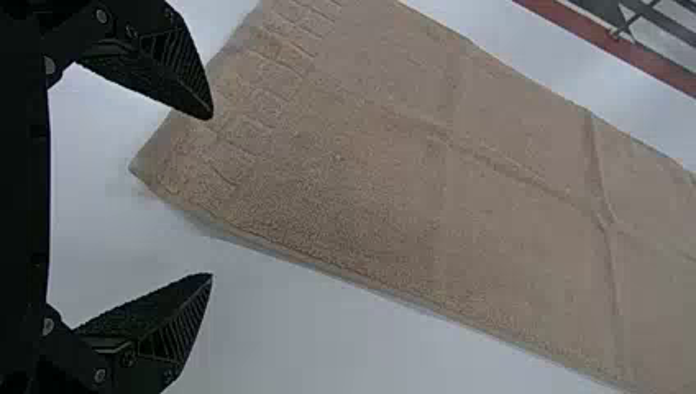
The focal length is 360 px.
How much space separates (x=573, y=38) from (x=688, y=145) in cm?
24.1

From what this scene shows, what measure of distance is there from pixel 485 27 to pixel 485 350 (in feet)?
1.32

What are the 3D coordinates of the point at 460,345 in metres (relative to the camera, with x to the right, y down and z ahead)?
(0.079, 0.106, 0.250)

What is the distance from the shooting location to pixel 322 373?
8.21 inches

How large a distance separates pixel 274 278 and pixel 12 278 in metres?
0.14

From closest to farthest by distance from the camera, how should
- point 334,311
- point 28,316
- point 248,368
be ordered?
point 28,316, point 248,368, point 334,311

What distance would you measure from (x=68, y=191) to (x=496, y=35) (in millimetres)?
492

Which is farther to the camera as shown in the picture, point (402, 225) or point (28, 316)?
point (402, 225)

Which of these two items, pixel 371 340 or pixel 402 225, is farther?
pixel 402 225

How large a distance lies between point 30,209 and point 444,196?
0.877ft

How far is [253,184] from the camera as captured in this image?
0.24m

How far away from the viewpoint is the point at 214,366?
7.46 inches

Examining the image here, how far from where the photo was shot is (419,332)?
9.56 inches

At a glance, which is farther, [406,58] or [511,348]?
[406,58]

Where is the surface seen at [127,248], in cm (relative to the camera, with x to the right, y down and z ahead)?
(-12.5, 3.0, 19.9)

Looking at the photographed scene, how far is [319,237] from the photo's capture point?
0.806 feet

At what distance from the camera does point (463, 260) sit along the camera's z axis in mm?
280

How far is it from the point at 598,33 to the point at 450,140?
340.4cm

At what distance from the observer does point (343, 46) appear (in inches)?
13.56

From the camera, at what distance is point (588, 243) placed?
35.0 centimetres

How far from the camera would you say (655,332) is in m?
0.33

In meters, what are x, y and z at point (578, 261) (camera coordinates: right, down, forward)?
(0.217, 0.063, 0.332)

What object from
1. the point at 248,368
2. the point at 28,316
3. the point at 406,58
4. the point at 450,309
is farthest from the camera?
the point at 406,58
